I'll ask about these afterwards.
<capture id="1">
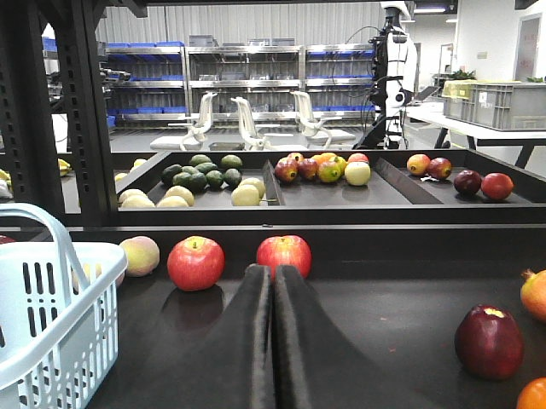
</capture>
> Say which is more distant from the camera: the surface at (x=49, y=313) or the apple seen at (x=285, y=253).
The apple seen at (x=285, y=253)
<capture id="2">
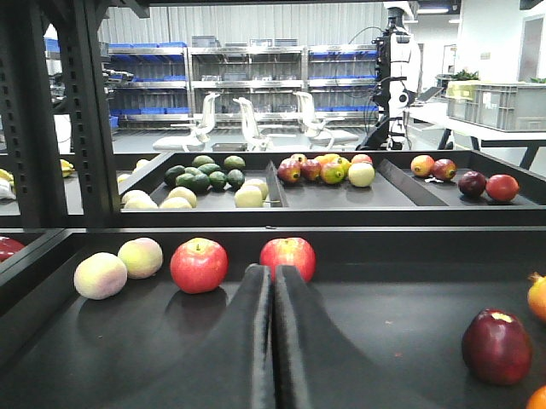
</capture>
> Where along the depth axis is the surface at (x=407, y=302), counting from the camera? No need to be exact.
Roughly 71 centimeters
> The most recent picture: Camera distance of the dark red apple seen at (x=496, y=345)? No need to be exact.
Roughly 49 centimeters
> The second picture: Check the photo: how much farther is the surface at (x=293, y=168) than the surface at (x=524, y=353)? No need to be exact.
Roughly 92 centimeters
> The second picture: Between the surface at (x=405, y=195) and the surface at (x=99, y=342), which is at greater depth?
The surface at (x=405, y=195)
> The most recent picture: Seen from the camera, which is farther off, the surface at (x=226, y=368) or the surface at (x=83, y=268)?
The surface at (x=83, y=268)
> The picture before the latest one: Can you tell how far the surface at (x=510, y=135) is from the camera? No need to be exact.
Roughly 185 centimeters
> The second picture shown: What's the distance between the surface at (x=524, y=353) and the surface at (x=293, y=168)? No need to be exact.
Roughly 98 centimeters
